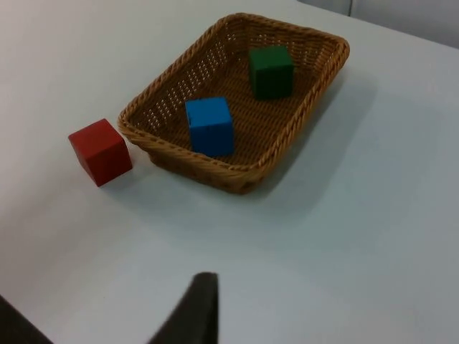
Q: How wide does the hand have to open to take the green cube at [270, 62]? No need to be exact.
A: 0.06m
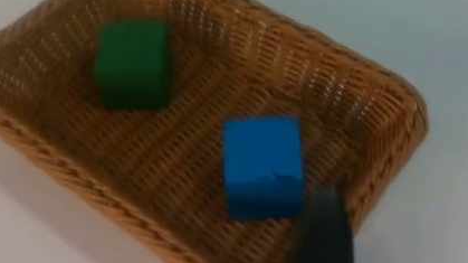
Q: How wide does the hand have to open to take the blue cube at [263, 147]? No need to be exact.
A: 0.05m
